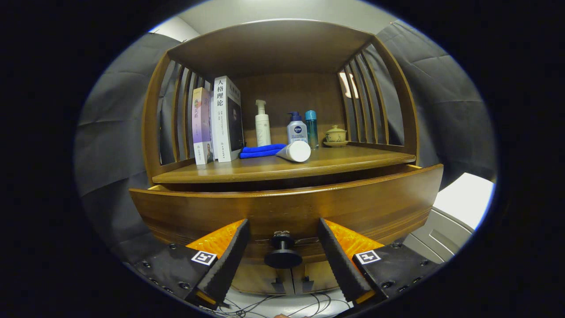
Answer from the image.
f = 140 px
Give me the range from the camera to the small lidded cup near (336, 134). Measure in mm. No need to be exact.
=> I'd estimate 436 mm.
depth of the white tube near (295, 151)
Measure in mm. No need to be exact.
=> Close to 231 mm.
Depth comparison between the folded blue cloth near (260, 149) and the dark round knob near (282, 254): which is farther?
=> The more distant is the folded blue cloth.
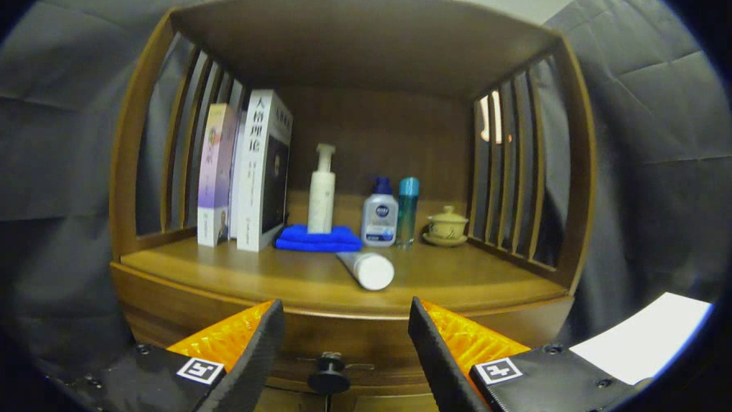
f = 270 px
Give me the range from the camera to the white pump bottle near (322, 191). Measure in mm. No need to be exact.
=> I'd estimate 457 mm.
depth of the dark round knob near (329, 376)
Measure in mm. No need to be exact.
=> Close to 184 mm.
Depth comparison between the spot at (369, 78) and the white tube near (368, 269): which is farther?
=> The more distant is the spot at (369, 78).
